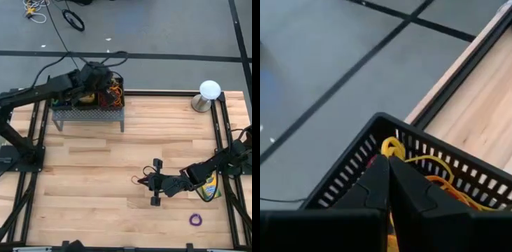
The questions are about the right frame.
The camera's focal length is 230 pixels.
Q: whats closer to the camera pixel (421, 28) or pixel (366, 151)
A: Pixel (366, 151).
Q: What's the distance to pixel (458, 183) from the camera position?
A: ~8.6 inches.
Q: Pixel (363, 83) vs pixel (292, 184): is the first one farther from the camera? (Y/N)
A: Y.
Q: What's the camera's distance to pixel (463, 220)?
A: ~1.5 inches.
